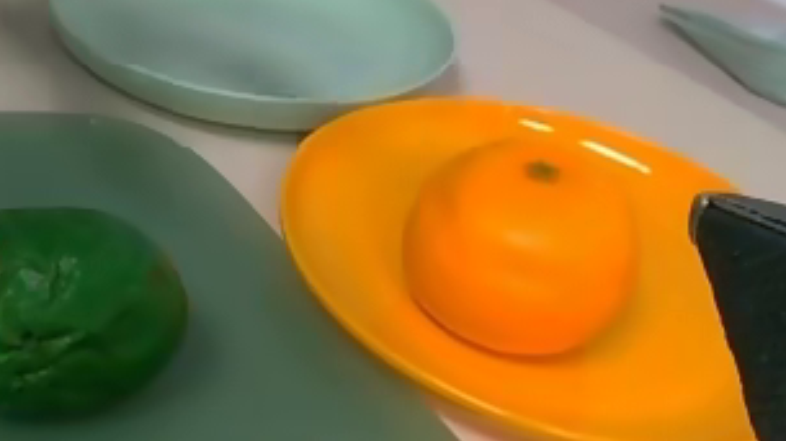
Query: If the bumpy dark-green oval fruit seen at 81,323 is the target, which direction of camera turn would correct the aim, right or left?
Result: Left
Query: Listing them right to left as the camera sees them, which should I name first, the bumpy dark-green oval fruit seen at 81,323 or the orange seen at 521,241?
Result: The orange
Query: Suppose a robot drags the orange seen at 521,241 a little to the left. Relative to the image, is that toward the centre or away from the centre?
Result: Toward the centre
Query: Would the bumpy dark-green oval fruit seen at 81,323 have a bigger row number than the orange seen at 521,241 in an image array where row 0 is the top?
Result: Yes
